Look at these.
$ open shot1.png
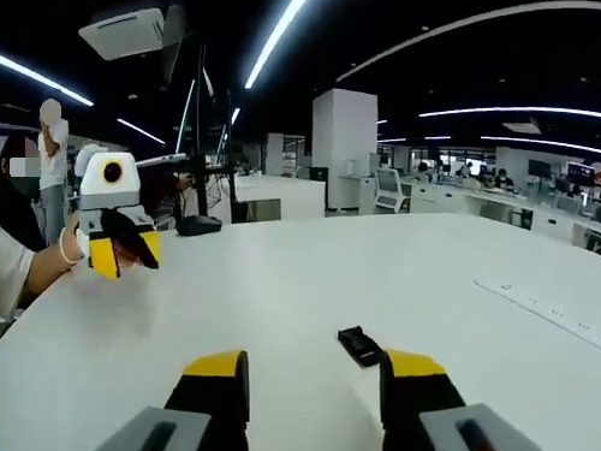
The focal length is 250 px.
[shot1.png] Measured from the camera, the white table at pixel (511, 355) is 13 centimetres away.
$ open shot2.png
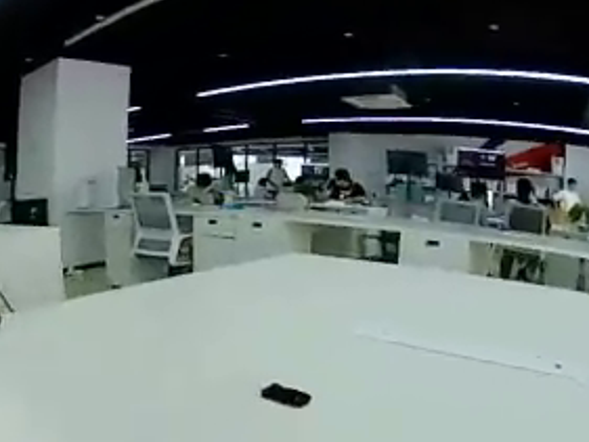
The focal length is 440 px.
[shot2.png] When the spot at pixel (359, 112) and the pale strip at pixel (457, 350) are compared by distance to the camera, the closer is the pale strip at pixel (457, 350).
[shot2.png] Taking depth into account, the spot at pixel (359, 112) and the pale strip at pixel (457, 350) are 484 centimetres apart.
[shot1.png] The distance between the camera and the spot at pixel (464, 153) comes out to 434 centimetres.
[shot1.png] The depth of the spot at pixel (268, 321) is 20 centimetres.
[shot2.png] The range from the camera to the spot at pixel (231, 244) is 329 centimetres.
